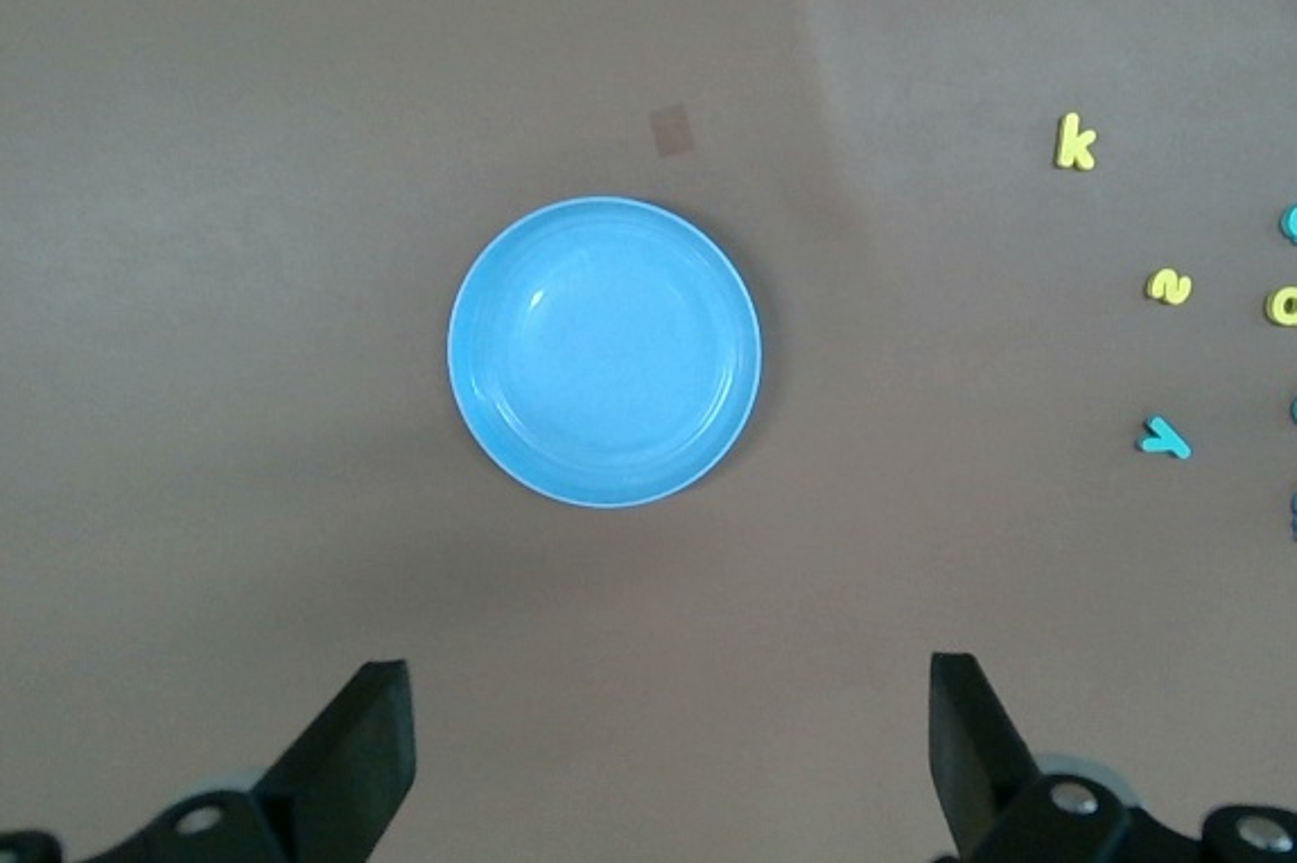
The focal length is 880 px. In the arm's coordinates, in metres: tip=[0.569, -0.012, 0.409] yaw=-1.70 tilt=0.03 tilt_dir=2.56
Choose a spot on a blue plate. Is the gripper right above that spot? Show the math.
Blue plate: pixel (604, 344)
Going straight down, the gripper lands at: (724, 363)
Gap right in the picture ~ -0.077 m
Gap up in the picture ~ 0.013 m
Picture right, in the arm's axes = (cos(yaw), sin(yaw)) = (cos(-1.70), sin(-1.70)) = (-0.129, -0.992)
Picture up, in the arm's axes = (-sin(yaw), cos(yaw)) = (0.992, -0.129)
Move = gap right * picture right + gap up * picture up = -0.077 * (-0.129, -0.992) + 0.013 * (0.992, -0.129) = (0.023, 0.075) m
Target = tip + move = (0.569, -0.012) + (0.023, 0.075) = (0.592, 0.063) m
Length of the move = sqrt(0.023**2 + 0.075**2) = 0.078 m
Lined up (within 0.02 m)? 0.078 >= 0.02, so no
